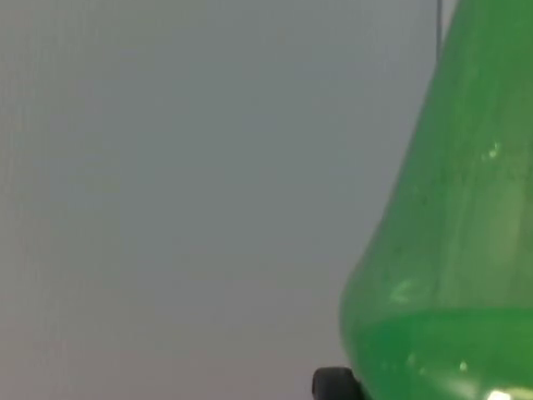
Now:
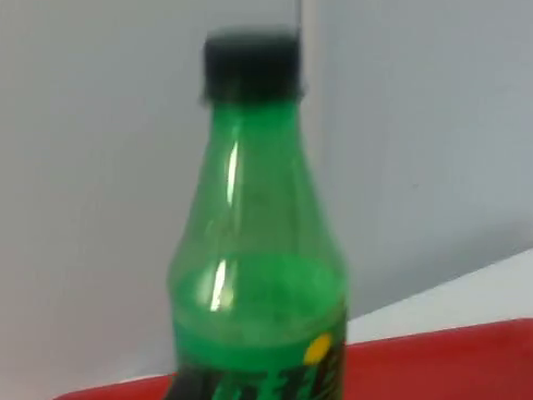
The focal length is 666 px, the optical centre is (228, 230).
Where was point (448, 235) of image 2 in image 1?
out of view
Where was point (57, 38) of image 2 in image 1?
[101, 43]
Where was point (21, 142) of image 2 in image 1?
[37, 200]
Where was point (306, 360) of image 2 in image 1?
out of view
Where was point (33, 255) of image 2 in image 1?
[44, 383]
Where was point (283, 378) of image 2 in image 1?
out of view
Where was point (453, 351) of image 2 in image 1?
out of view
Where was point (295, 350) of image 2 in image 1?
out of view
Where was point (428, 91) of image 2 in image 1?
out of view
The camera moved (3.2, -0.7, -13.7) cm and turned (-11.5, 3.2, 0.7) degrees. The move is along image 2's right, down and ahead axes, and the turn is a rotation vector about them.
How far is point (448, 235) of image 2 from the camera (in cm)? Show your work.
Same point in image 1: out of view, so can't triangulate
Depth: about 57.0 cm
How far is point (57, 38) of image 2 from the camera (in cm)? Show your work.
Same point in image 1: (101, 43)
Lens distortion: small
With the camera's turn undone = (101, 43) rotated by (11.5, -3.2, -0.7) degrees = (46, -114)
Disparity in y = -114 - 38 = -152 px
Pixels from centre = -114 - 230 = -344 px
Depth = (focal length * move down - pixels from centre * move ahead) / disparity = (666 * (-0.7) - (-344) * (-13.7)) / (-152) = (-466.2 - 4712.8) / (-152) = -5179 / (-152) = 34.1 cm
